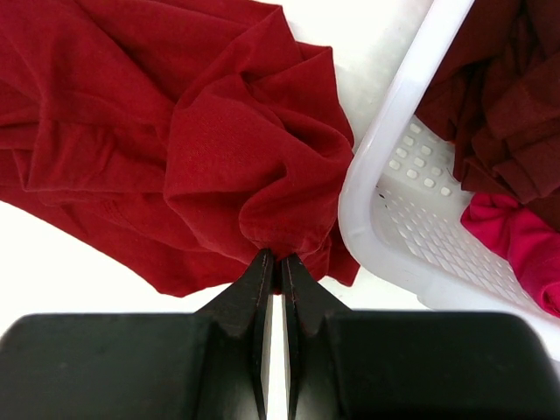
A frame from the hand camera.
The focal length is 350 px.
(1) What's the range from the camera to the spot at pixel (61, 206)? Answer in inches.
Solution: Roughly 8.8 inches.
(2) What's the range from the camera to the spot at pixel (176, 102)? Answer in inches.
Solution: Roughly 8.4 inches.
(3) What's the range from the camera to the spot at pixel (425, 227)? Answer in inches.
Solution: Roughly 8.4 inches.
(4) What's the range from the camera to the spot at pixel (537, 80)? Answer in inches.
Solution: Roughly 6.1 inches.
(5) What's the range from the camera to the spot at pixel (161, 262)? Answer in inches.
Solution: Roughly 9.5 inches.
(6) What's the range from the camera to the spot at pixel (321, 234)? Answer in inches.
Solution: Roughly 6.1 inches.
